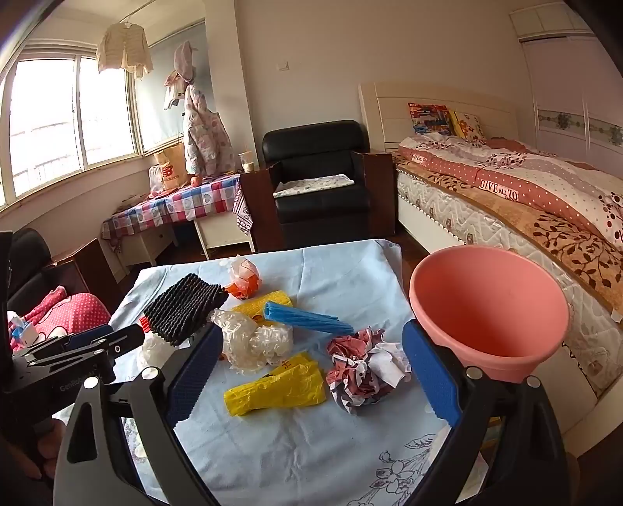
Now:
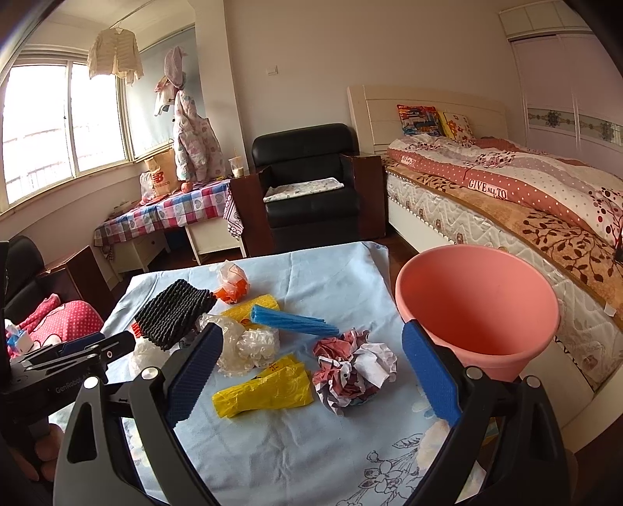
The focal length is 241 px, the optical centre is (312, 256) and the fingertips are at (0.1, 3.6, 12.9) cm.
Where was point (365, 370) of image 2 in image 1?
[380, 369]
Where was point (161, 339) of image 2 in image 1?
[171, 334]
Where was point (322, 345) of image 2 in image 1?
[336, 343]
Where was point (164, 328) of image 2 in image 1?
[175, 323]
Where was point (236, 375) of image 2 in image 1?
[249, 372]
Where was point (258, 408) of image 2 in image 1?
[270, 406]
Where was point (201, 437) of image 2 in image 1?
[210, 435]
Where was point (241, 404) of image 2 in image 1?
[253, 403]
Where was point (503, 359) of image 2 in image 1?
[510, 361]
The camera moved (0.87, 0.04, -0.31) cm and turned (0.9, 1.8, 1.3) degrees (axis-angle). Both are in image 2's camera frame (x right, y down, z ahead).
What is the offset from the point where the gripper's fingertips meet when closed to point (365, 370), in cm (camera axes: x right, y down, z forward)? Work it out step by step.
Same point in image 1: (380, 369)
Lens distortion: too large to triangulate
Estimated depth ~ 18.3 cm
Right of the camera ~ 4.4 cm
Down from the camera ~ 9.6 cm
Offset = (right, down, depth) - fingertips = (4.4, 9.6, 18.3) - (0.1, 3.6, 12.9) = (4.3, 6.0, 5.4) cm
Would the fingertips close on that exact spot? no
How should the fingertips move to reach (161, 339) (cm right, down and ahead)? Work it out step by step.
Same point in image 1: (171, 334)
Lens distortion: too large to triangulate
Estimated depth ~ 20.8 cm
Right of the camera ~ -16.1 cm
Down from the camera ~ 8.8 cm
Offset = (right, down, depth) - fingertips = (-16.1, 8.8, 20.8) - (0.1, 3.6, 12.9) = (-16.2, 5.2, 7.9) cm
Would the fingertips close on that exact spot? no
